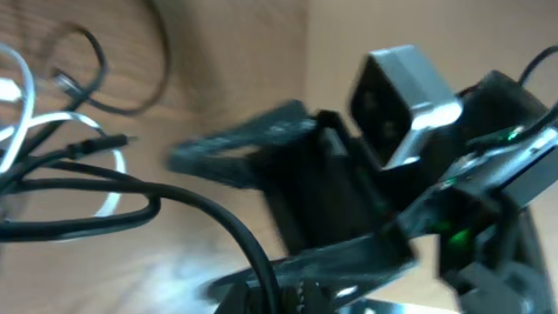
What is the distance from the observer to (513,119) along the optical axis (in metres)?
0.212

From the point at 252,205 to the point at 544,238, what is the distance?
0.675 meters

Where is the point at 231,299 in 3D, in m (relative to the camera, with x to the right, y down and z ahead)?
(-0.010, 0.030, 0.079)

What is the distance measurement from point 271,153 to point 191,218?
367mm

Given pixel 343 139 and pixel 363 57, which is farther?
pixel 363 57

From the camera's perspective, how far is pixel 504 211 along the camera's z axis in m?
0.243

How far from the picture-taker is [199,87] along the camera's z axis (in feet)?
1.834

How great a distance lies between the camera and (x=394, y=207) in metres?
0.223

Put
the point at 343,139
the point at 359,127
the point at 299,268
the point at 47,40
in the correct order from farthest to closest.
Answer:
the point at 47,40
the point at 343,139
the point at 359,127
the point at 299,268

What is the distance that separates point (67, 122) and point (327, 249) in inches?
11.60

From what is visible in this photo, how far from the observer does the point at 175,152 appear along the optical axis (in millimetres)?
185

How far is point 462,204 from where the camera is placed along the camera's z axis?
0.861 ft

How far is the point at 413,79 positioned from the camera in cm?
16.2

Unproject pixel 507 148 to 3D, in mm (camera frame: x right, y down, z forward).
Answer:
(130, -5, 217)

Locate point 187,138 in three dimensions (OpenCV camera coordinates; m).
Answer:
(-0.129, -0.026, 0.539)

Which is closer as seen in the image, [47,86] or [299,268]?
[299,268]

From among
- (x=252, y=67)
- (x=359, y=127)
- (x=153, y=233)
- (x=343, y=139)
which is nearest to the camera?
(x=359, y=127)

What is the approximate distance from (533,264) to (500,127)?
109 millimetres

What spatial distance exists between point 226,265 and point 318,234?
0.493 metres

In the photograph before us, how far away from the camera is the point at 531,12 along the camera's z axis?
32.81 inches

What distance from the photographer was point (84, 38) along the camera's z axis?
0.366 meters

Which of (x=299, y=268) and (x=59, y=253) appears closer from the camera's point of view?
(x=299, y=268)

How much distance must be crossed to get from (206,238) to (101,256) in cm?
21.6
